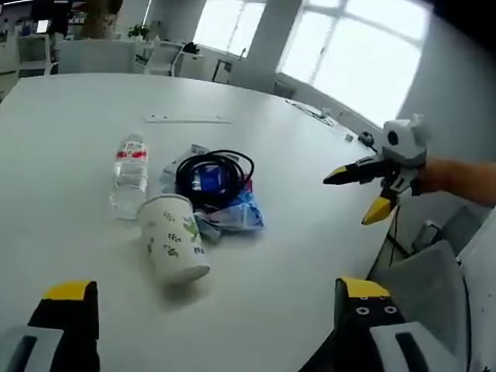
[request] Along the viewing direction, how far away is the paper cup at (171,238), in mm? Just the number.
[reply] 203
